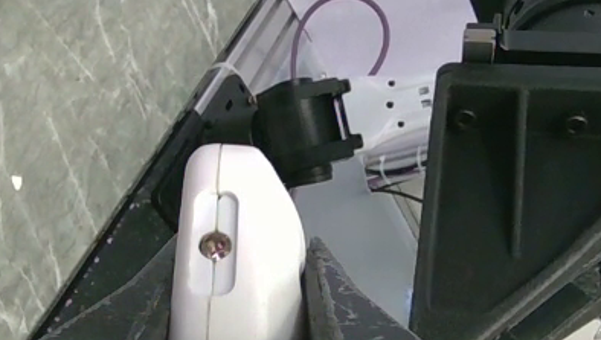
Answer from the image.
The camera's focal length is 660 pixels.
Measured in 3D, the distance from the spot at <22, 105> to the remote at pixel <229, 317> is 41 centimeters.
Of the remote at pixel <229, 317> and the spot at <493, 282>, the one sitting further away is the spot at <493, 282>.
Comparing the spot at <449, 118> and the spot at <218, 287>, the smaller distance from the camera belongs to the spot at <218, 287>.
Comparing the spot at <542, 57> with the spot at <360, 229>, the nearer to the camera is the spot at <542, 57>.
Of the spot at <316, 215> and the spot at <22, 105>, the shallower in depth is the spot at <22, 105>.
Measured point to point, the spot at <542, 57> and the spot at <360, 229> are 67 centimeters apart.
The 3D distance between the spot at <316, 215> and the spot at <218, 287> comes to 67 centimeters.
